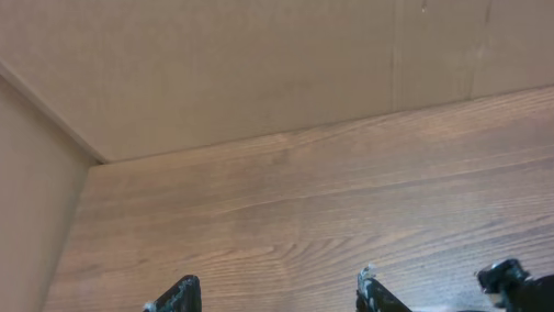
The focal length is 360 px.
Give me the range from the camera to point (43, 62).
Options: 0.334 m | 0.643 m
0.643 m
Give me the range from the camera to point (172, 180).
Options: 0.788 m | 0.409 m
0.788 m
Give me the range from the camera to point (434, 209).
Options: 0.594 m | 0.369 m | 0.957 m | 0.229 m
0.594 m
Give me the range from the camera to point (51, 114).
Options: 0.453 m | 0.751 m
0.751 m
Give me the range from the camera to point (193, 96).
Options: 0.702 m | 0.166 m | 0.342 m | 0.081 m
0.702 m
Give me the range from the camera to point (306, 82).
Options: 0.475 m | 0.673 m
0.673 m
